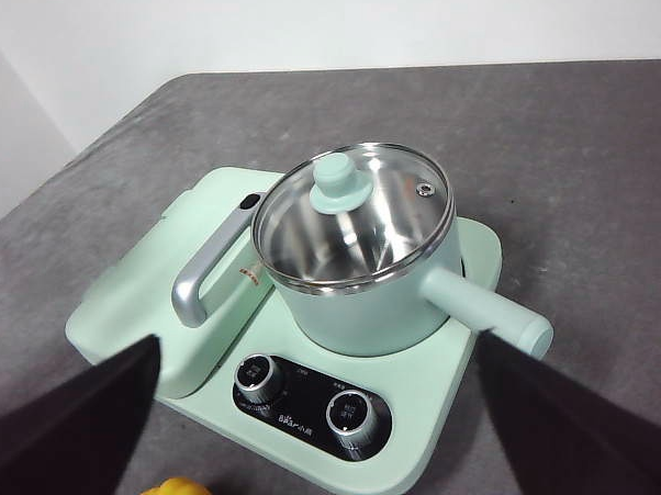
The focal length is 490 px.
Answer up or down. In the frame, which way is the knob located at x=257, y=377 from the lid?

down

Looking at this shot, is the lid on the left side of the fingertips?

no

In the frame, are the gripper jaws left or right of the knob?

right

